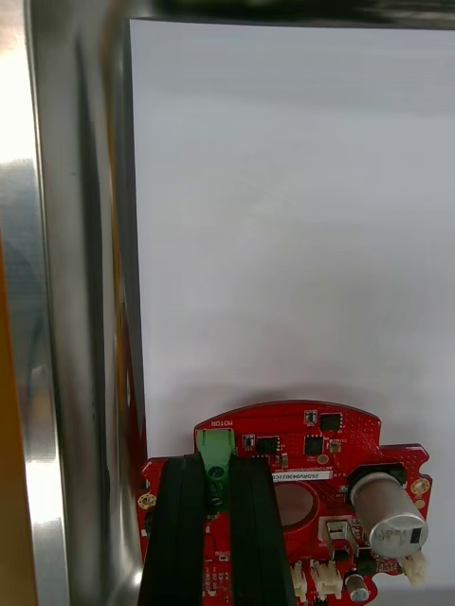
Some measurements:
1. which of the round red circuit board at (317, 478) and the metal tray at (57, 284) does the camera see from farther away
the round red circuit board
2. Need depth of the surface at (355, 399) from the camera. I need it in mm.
131 mm
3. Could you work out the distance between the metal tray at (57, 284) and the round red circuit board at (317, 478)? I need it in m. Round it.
0.10 m
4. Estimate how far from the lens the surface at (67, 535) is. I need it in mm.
111 mm
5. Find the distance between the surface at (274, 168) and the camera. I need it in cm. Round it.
11 cm
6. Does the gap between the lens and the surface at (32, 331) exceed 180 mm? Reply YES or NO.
NO
